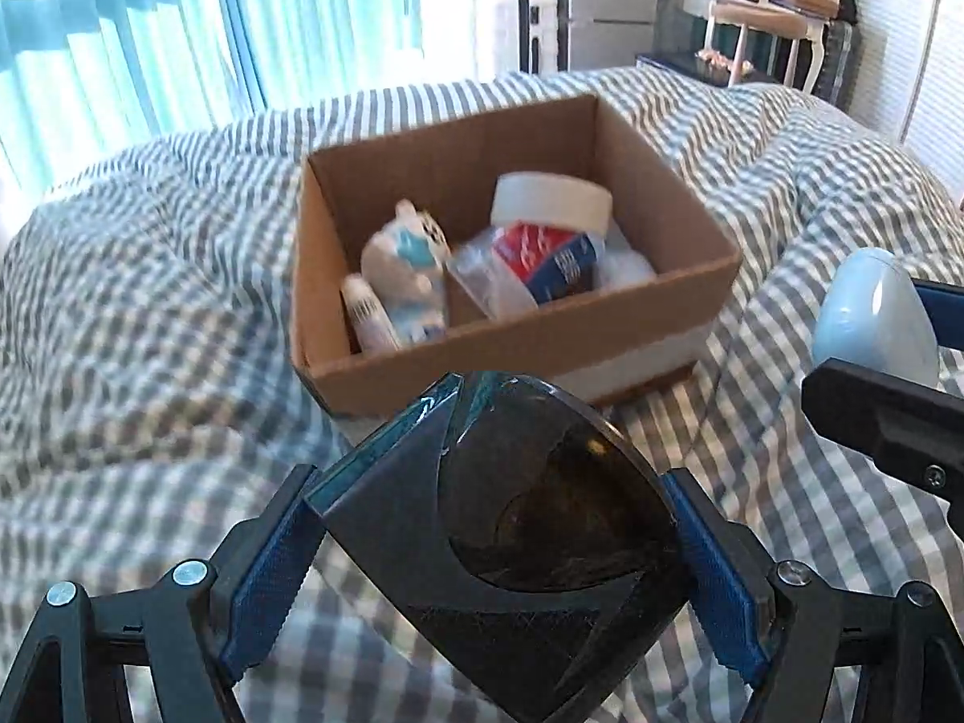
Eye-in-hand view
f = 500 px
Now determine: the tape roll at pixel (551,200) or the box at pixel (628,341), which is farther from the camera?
The tape roll.
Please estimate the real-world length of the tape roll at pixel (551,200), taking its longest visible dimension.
0.072 m.
